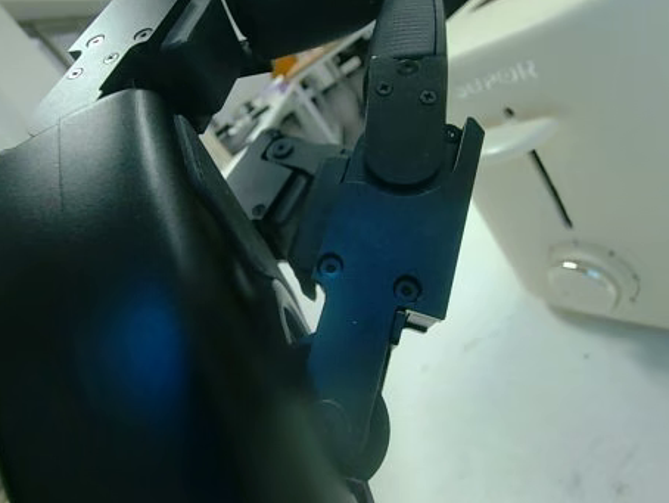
[request] What is the direct line distance between the point at [584, 502] and the toaster at [647, 145], in metres? Number only.
[reply] 0.143
[request] What is the direct line distance between the point at [472, 366] and the point at [557, 123], in metres? Number only.
[reply] 0.155
[request] What is the direct line distance between the point at [515, 227] and the point at [637, 89], in metres? Number only.
[reply] 0.090
[request] What is the direct line distance between the point at [632, 120] and the point at [503, 189], in metres? Number only.
[reply] 0.065
